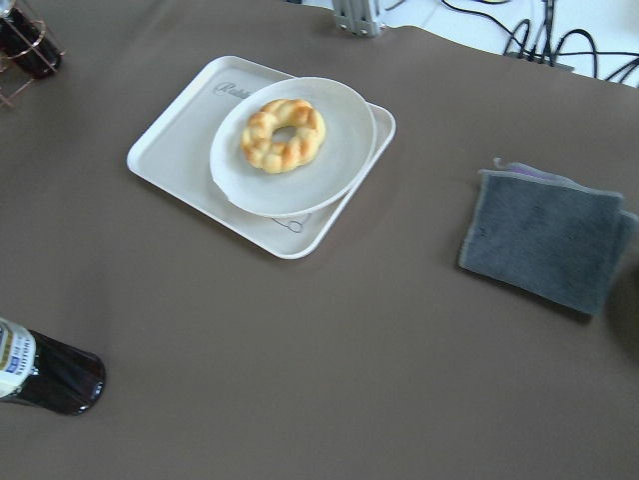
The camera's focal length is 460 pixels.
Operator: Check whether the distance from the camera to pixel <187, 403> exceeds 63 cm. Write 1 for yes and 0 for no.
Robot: 0
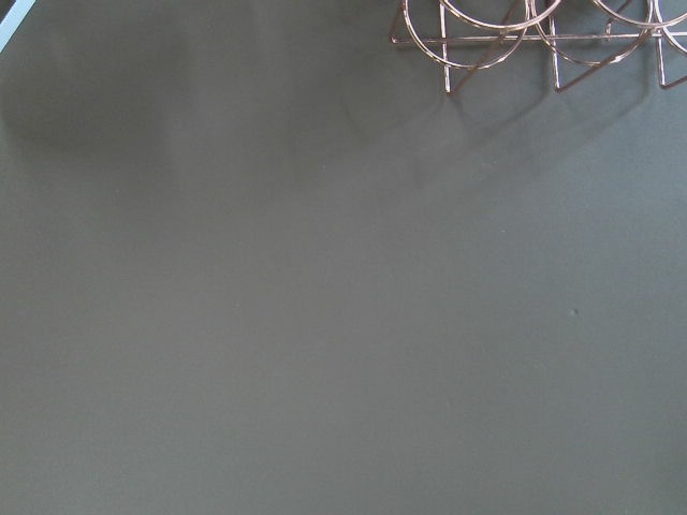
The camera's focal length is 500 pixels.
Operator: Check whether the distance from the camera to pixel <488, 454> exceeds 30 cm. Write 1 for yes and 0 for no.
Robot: 1
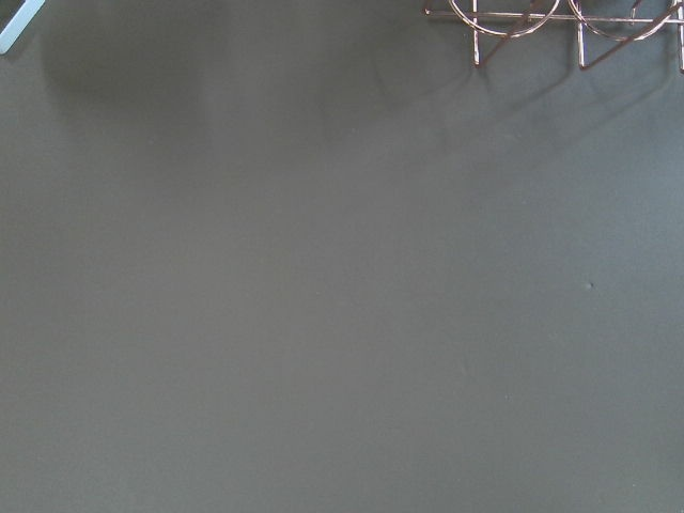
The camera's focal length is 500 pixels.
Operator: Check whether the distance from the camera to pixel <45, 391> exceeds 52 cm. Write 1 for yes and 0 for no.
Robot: 0
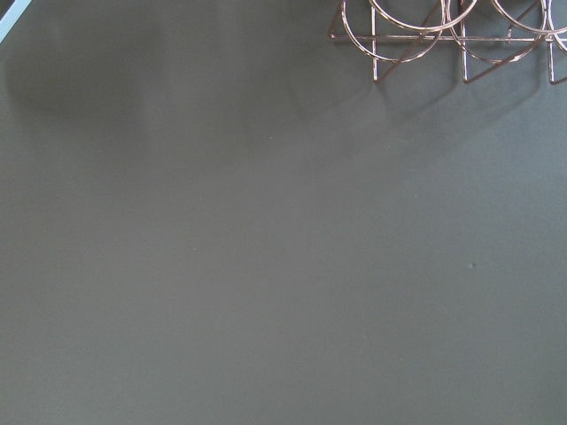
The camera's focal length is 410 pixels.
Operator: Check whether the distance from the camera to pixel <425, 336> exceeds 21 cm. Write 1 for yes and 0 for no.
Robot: 1
